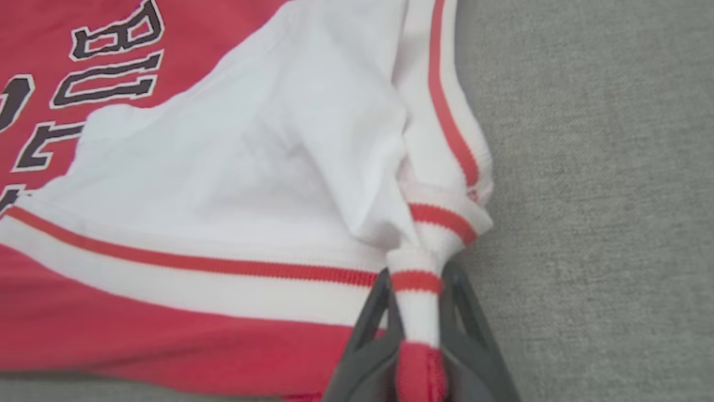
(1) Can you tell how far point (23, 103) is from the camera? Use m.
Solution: 0.219 meters
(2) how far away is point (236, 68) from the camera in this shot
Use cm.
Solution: 16.9 centimeters
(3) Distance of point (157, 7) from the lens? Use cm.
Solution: 22.2 centimeters
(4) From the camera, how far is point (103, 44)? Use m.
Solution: 0.223 meters
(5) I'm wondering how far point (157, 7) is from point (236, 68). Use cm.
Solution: 8.1 centimeters
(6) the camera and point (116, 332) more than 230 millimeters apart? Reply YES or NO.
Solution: NO
